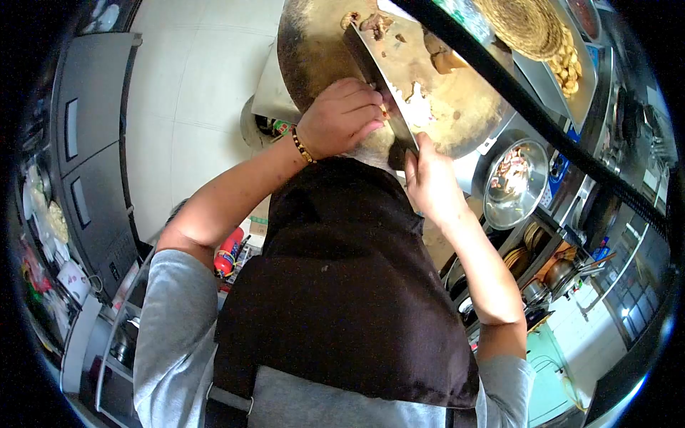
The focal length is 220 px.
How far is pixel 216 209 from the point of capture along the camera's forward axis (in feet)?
0.740

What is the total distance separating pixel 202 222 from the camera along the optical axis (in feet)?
0.718

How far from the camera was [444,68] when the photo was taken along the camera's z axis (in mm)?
249

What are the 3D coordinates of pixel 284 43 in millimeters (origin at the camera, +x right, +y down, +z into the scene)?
(-90, -243, 226)

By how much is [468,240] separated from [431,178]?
0.094m

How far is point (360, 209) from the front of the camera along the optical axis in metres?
0.324

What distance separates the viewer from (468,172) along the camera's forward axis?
486mm

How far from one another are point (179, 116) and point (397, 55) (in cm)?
129.5

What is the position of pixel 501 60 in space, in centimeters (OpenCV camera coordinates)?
(28.3, -29.0, 25.0)

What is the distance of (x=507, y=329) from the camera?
222 millimetres

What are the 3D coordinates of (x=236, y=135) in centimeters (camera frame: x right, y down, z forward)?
(-66.9, -48.7, 111.7)

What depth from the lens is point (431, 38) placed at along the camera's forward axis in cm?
22.2

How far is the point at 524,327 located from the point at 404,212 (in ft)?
0.890

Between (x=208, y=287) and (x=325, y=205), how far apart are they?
0.673 ft

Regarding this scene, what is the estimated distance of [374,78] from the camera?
0.271 meters

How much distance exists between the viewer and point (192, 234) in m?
0.215
